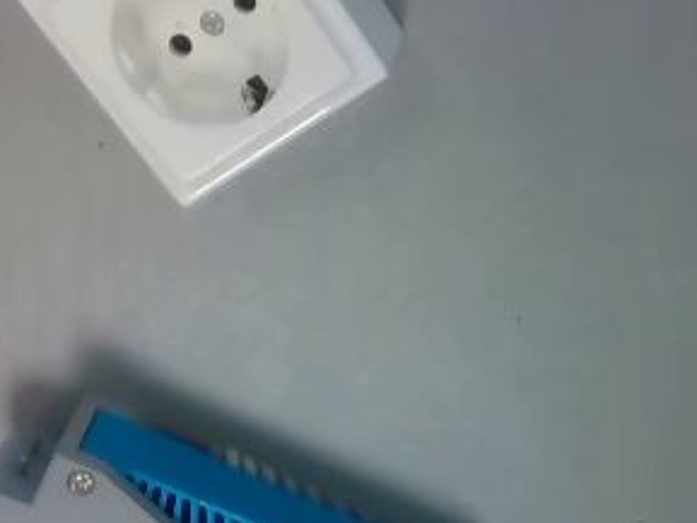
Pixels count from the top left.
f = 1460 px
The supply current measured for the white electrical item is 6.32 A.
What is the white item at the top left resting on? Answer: The white power socket is resting on a plain grey surface.
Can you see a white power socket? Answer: Yes, I can.
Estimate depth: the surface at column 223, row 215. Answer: 41.2 cm
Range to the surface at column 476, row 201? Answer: 40.6 cm
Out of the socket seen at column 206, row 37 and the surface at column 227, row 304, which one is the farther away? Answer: the surface at column 227, row 304
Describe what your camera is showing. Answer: A white power socket lies on a plain grey surface, with a blue and grey gripper part showing at the lower left.
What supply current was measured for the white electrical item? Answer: The measured supply current is 6.32 A.
